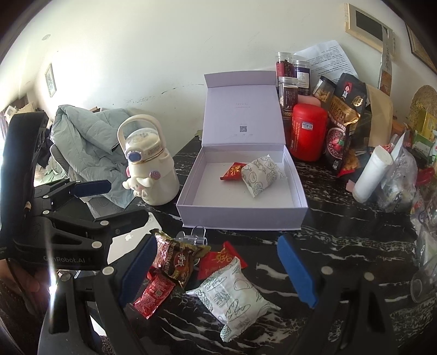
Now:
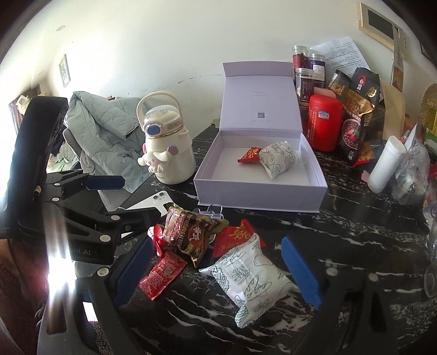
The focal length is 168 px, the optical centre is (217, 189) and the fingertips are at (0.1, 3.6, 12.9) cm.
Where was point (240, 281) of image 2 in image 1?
[221, 305]
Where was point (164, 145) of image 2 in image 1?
[147, 171]
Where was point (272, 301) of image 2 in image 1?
[252, 320]
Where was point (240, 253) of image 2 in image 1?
[222, 278]
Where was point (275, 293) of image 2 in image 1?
[253, 314]
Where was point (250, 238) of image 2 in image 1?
[231, 262]
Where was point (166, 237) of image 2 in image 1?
[154, 263]
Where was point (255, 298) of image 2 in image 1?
[235, 319]
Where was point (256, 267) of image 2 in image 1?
[236, 291]
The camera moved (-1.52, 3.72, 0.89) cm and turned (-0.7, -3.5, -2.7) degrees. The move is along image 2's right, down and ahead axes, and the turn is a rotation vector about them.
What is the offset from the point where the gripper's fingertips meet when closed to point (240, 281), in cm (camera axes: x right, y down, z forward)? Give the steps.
Match in image 1: (221, 305)
Lens distortion: too large to triangulate
Depth ≈ 15.5 cm
Right of the camera ≈ 2.5 cm
Down from the camera ≈ 9.7 cm
From the fingertips = (right, down, depth) − fingertips = (2.5, 9.7, 15.5) − (0.1, 3.6, 12.9) = (2.4, 6.1, 2.6) cm
Between the fingers? no
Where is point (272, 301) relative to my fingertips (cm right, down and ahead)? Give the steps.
Match in image 1: (252, 320)
Lens distortion: too large to triangulate
Depth ≈ 14.5 cm
Right of the camera ≈ 6.0 cm
Down from the camera ≈ 12.2 cm
From the fingertips = (right, down, depth) − fingertips = (6.0, 12.2, 14.5) − (0.1, 3.6, 12.9) = (5.9, 8.6, 1.6) cm
Between the fingers? no
